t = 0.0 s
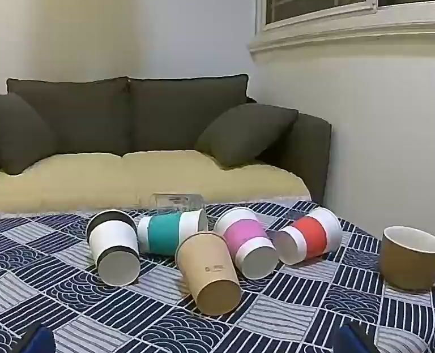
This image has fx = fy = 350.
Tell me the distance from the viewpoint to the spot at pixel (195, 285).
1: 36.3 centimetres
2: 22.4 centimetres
1
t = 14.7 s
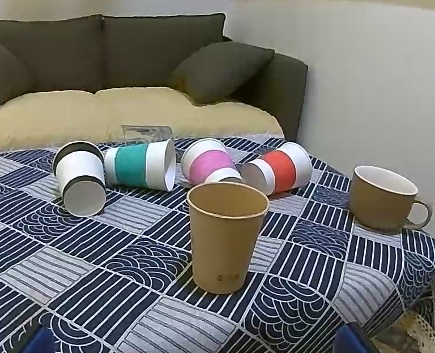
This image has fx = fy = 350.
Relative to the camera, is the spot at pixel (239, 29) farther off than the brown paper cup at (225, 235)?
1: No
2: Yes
2
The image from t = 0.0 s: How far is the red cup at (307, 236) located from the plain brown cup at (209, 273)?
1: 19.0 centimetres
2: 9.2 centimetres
1
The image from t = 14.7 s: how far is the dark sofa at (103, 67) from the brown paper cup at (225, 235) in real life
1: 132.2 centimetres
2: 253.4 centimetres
1
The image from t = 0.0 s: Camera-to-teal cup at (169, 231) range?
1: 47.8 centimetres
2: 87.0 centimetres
1
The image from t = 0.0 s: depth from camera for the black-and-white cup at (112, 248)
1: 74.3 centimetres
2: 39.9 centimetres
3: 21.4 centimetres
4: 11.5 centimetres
2
